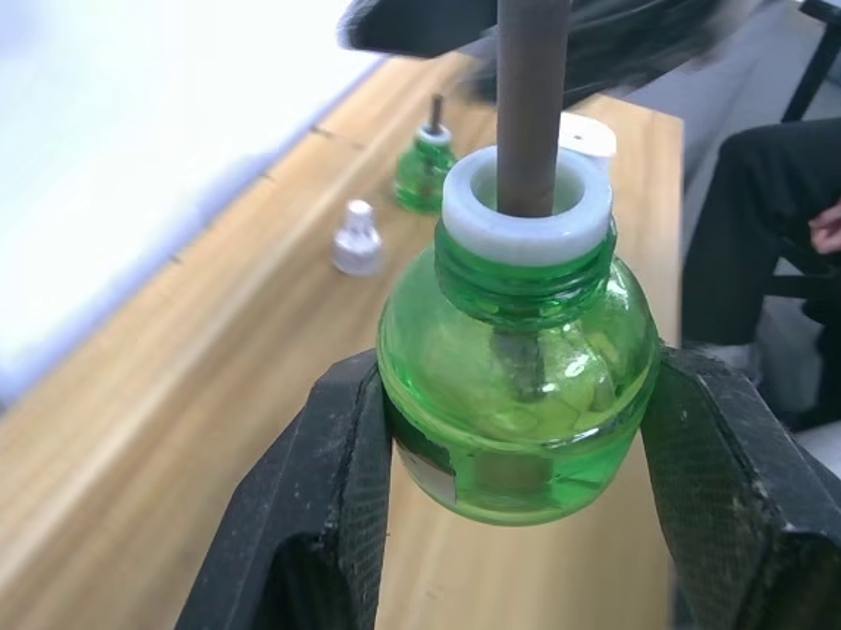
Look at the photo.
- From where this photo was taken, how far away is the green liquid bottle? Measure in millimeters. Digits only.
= 75
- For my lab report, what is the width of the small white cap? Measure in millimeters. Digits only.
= 27
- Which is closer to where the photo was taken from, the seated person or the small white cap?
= small white cap
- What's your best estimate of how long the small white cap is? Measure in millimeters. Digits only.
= 42
